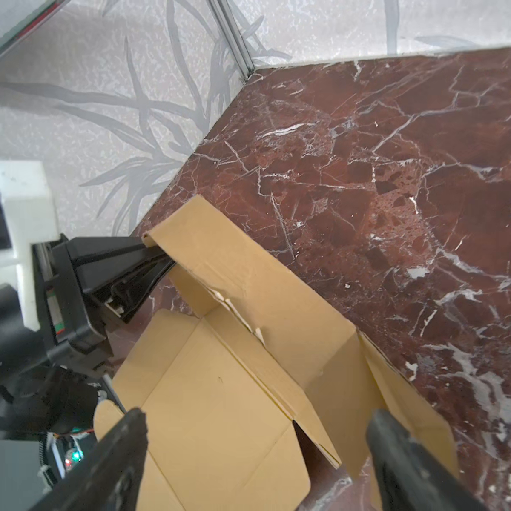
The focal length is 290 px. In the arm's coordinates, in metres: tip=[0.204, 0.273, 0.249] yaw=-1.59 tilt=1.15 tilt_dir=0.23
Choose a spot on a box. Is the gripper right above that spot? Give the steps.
Box: pixel (302, 371)
Going straight down, the gripper lands at: (373, 455)
Error right in the image ≈ 0.002 m
Error up in the image ≈ 0.026 m
Image right, in the arm's axes = (cos(yaw), sin(yaw)) = (cos(-1.59), sin(-1.59)) = (-0.019, -1.000)
Image up, in the arm's axes = (-sin(yaw), cos(yaw)) = (1.000, -0.019)
Move = error right × image right + error up × image up = 0.002 × (-0.019, -1.000) + 0.026 × (1.000, -0.019) = (0.026, -0.002) m
Goal = tip + move = (0.204, 0.273) + (0.026, -0.002) = (0.230, 0.271) m
Distance to move = √(0.026² + (-0.002)²) = 0.026 m
Lined up (within 0.02 m)? 0.026 ≥ 0.02, so no
